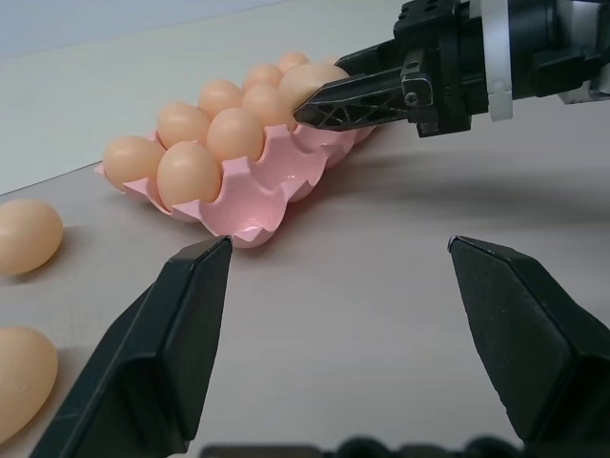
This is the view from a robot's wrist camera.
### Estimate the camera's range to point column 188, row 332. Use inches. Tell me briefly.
The distance between the lens and point column 188, row 332 is 2.7 inches.

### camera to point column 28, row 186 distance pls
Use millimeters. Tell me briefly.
The estimated depth of point column 28, row 186 from the camera is 286 millimeters.

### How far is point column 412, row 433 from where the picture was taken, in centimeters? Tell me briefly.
The camera is separated from point column 412, row 433 by 14.5 centimeters.

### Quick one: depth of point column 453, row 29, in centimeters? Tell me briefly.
Point column 453, row 29 lies at roughly 17.3 centimeters from the camera.

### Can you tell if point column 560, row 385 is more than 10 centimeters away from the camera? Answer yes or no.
No.

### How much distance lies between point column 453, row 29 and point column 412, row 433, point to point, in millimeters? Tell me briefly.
Point column 453, row 29 and point column 412, row 433 sit about 177 millimeters from each other.

